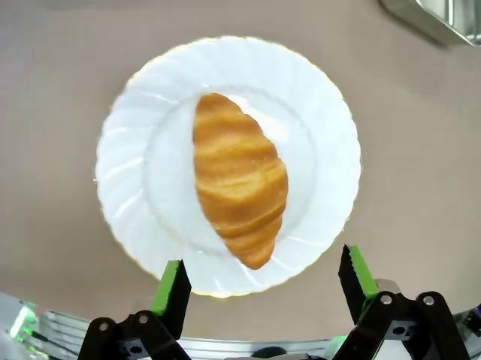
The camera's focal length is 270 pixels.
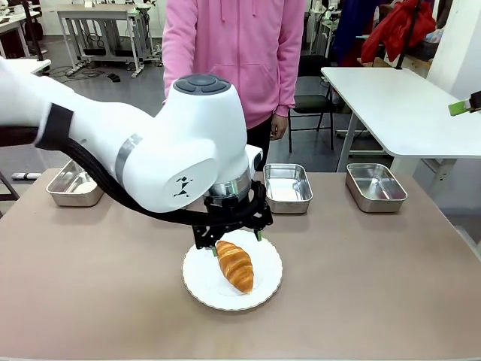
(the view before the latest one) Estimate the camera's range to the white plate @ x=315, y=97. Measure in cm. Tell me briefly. Approximately 20.7 centimeters.
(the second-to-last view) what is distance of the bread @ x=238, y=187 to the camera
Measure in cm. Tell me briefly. Close to 18.3 centimeters.
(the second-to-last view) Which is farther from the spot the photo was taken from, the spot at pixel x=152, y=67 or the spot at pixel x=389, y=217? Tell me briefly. The spot at pixel x=389, y=217 is farther.
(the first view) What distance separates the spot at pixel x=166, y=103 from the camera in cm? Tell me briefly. 19.5 centimeters.
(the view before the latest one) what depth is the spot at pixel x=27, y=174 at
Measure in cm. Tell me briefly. 20.0 centimeters.
